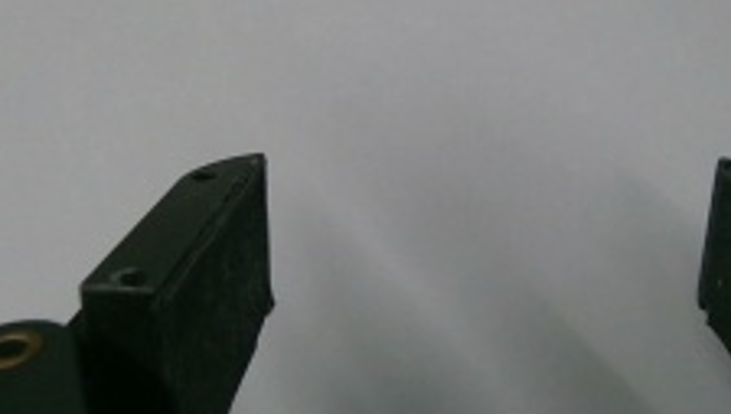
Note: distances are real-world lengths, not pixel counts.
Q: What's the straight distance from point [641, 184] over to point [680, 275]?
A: 0.020m
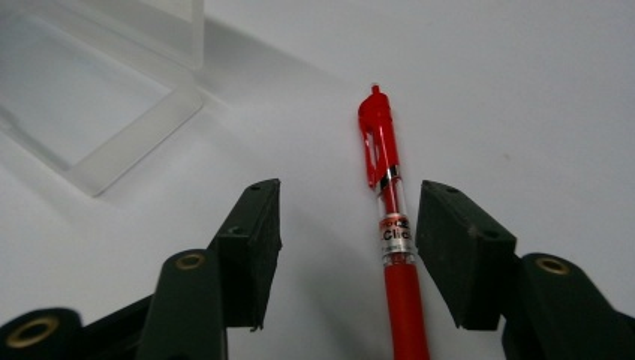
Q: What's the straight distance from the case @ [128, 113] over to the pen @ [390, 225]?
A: 0.145m
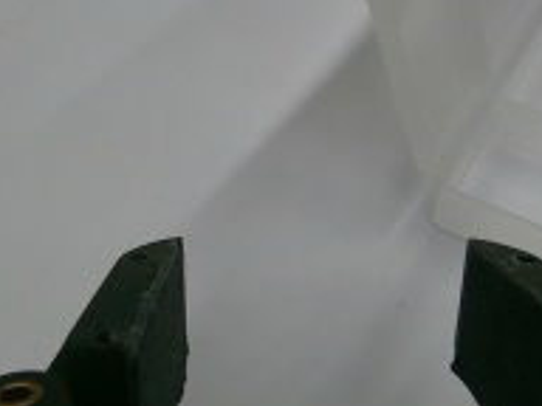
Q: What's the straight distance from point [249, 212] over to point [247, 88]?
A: 0.058m
